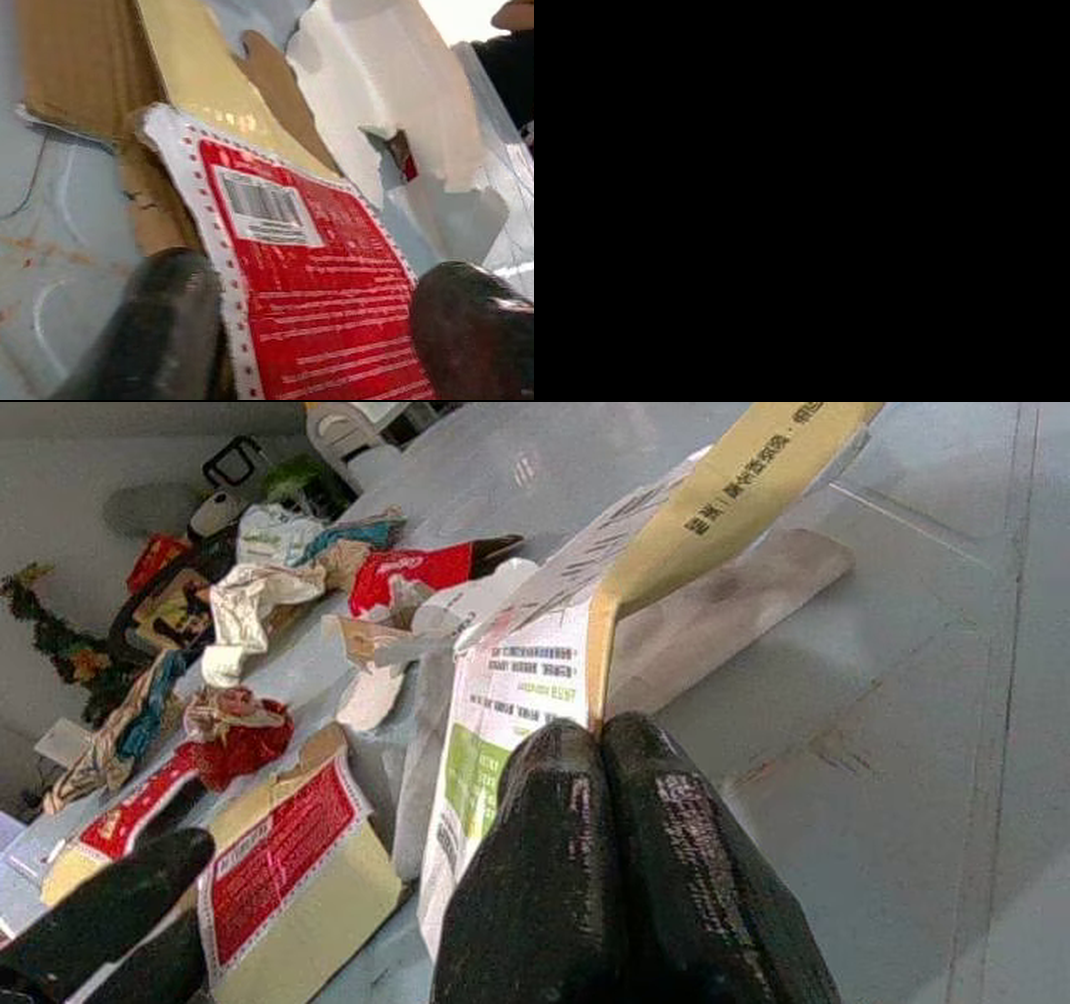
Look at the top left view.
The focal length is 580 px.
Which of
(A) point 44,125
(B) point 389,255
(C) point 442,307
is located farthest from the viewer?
(B) point 389,255

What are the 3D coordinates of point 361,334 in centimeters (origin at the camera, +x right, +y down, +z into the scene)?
(2.2, 3.1, 13.2)

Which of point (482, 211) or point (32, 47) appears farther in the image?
point (482, 211)

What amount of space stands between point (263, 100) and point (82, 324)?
0.10 m

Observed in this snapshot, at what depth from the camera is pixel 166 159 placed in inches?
4.60

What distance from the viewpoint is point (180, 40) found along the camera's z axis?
14.9cm

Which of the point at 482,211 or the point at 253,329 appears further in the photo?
the point at 482,211

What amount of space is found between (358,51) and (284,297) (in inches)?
6.83

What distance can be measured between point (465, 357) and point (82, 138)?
80mm

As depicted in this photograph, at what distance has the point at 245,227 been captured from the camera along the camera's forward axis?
0.12 meters

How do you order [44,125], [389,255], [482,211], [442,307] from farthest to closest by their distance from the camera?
[482,211]
[389,255]
[44,125]
[442,307]

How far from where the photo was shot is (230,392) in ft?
0.31

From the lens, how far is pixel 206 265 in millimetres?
98

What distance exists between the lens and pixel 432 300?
0.300ft

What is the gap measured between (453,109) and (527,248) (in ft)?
0.74

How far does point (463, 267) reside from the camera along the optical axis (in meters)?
0.09

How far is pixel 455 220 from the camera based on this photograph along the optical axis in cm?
26.6

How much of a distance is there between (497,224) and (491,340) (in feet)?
0.76

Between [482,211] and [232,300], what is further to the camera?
[482,211]

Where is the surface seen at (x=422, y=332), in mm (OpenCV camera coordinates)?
(25, 22, 92)

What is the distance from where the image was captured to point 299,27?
0.796ft

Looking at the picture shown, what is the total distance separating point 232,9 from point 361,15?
0.275ft

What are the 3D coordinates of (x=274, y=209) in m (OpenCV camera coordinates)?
(0.002, 0.002, 0.135)
